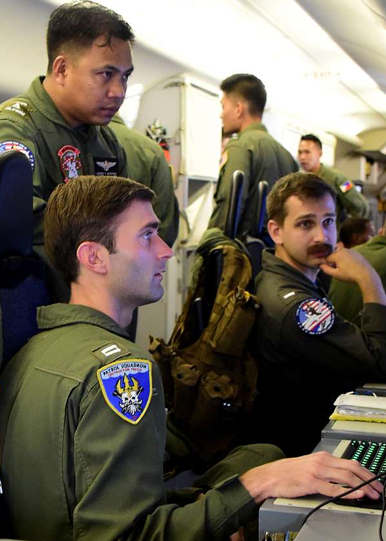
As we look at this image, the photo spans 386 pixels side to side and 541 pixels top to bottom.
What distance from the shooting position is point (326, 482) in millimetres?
1332

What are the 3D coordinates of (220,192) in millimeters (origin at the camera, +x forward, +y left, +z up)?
(3829, -132, 371)

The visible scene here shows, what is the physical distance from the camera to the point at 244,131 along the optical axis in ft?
13.5

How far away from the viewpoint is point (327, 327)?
2.31m

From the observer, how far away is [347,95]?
9.02 meters

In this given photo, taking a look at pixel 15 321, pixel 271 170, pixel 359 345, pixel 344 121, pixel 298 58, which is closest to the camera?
pixel 15 321

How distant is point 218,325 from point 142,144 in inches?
36.5

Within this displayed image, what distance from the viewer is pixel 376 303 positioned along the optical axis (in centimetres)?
255

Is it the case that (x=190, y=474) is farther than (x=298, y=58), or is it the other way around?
(x=298, y=58)

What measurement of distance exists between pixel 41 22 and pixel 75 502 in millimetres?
3336

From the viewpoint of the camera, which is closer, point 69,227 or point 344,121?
point 69,227

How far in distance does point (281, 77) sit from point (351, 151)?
5545 millimetres

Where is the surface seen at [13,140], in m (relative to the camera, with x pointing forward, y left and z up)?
(2.05, 0.46, 0.33)

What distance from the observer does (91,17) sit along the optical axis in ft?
7.46

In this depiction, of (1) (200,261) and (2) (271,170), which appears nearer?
(1) (200,261)

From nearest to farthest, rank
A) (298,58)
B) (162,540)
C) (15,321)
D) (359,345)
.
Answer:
(162,540), (15,321), (359,345), (298,58)

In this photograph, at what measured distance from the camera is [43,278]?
1.65 m

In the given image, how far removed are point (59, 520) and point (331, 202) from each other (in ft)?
5.34

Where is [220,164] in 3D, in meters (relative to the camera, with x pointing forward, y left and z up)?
(6.94, -0.24, 0.91)

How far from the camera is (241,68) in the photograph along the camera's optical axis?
6.88 m

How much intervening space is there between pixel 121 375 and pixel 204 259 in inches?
53.2

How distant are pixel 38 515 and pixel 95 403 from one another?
23cm

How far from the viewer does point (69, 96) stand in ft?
7.50
